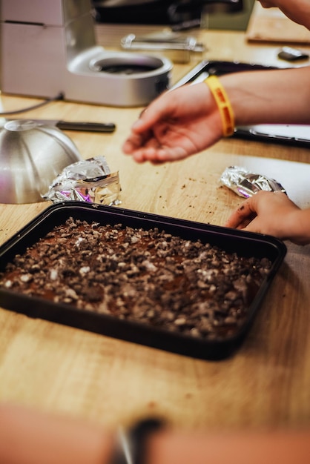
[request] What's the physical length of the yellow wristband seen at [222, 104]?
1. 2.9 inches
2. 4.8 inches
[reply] 1
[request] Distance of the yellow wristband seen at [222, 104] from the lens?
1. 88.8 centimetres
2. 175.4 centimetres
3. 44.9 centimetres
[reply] 1
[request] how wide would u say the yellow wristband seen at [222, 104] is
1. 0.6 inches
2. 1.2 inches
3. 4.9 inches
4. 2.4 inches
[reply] 1
